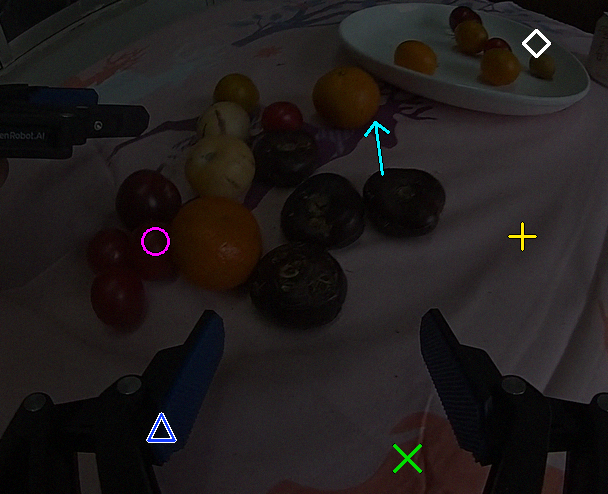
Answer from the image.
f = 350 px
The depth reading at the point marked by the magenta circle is 0.165 meters.
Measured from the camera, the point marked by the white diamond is 0.291 meters away.
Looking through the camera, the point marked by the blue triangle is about 0.068 meters away.
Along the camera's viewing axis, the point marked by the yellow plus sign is 0.170 meters out.
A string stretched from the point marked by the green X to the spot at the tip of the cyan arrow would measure 0.218 meters.
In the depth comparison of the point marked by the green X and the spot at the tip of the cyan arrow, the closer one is the point marked by the green X.
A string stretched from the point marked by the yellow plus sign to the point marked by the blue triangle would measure 0.191 meters.
